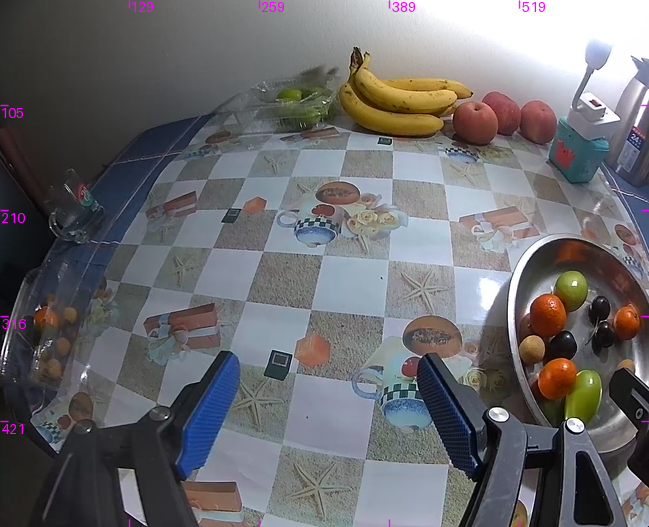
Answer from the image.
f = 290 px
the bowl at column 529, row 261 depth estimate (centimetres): 23.2
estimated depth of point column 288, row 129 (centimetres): 46.4
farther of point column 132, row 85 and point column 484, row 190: point column 132, row 85
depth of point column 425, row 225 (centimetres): 30.9
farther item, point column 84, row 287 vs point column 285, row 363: point column 84, row 287
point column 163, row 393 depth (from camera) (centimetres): 23.2
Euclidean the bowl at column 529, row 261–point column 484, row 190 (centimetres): 13.2
